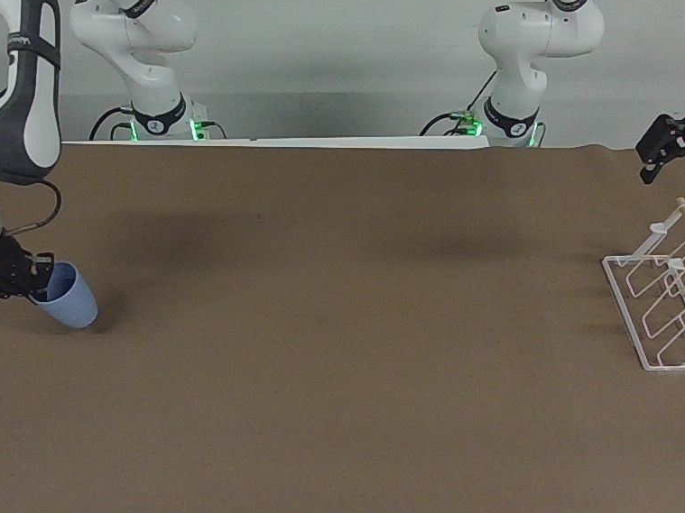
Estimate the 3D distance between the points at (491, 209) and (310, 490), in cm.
65.5
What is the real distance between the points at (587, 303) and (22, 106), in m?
0.946
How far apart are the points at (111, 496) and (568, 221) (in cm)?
96.3
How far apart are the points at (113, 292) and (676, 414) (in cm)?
98.4
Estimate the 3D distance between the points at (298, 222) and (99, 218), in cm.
39.7
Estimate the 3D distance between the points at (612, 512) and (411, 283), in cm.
47.2
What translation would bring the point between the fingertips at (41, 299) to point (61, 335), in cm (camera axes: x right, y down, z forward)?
-0.2, 6.9, 7.4
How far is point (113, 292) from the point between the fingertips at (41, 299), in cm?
14.3
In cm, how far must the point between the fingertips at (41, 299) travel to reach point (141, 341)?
17.2
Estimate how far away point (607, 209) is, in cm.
114.7
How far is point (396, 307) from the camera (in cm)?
100.9
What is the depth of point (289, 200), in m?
1.154
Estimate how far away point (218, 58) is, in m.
1.765
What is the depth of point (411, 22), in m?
1.684
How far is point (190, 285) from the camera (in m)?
1.026
